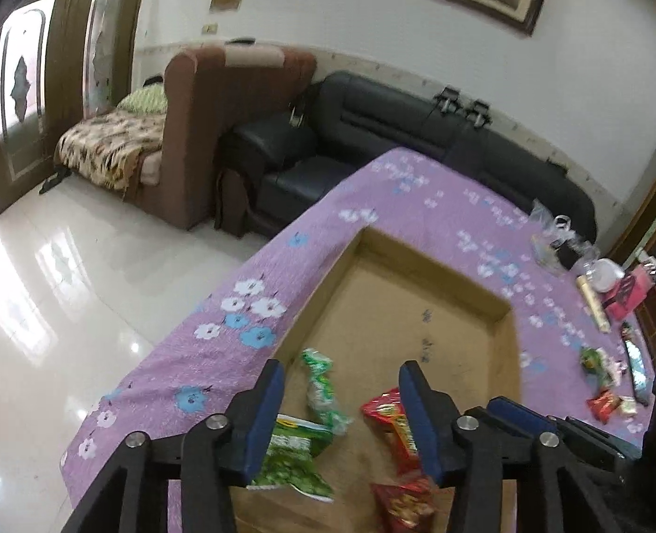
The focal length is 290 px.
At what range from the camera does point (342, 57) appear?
1.43m

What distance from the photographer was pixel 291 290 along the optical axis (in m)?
0.26

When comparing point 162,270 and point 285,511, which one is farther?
point 162,270

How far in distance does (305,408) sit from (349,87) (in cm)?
158.7

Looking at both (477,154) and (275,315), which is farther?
(477,154)

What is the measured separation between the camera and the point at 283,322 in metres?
0.23

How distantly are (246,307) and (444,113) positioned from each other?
4.896 feet

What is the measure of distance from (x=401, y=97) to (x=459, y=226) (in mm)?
1184

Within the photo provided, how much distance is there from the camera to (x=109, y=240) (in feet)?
3.97

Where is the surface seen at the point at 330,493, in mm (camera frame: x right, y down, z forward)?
(0, 129, 127)

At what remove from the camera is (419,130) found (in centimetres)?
130.7

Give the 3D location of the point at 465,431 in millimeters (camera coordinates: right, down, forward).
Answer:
(38, 46, 64)

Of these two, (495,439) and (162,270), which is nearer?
(495,439)

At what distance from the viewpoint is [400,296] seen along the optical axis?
0.29m

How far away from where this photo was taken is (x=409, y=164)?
0.61 meters

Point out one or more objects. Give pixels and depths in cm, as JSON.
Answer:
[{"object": "purple flowered tablecloth", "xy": [261, 297], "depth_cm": 24.5}, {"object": "shallow cardboard tray", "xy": [439, 269], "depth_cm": 29.8}, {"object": "black sofa", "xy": [392, 128], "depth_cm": 135.3}, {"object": "green snack packet", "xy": [294, 461], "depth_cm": 13.3}, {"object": "green twist-wrapped candy", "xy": [320, 391], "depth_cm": 18.0}, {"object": "brown armchair", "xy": [214, 109], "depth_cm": 101.5}]

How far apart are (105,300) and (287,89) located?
1377 mm

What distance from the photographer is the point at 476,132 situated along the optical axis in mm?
1231
